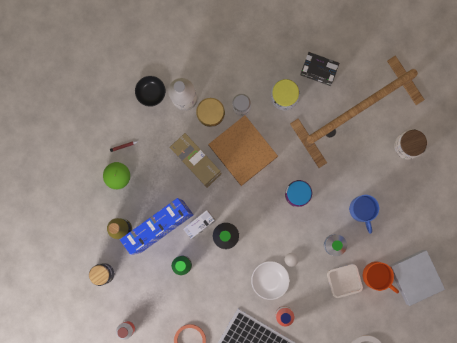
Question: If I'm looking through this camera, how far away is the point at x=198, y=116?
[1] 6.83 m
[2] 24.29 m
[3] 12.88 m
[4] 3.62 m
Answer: [4]

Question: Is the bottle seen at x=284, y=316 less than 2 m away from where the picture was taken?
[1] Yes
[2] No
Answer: [2]

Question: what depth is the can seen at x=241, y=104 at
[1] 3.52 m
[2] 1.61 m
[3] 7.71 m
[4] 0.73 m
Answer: [1]

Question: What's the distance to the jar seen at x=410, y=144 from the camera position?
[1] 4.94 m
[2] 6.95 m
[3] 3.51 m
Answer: [3]

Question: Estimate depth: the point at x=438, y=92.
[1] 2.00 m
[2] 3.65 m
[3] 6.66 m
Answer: [2]

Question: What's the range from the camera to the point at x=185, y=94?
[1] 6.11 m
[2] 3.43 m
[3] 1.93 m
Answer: [2]

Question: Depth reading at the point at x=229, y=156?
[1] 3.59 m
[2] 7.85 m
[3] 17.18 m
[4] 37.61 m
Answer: [1]

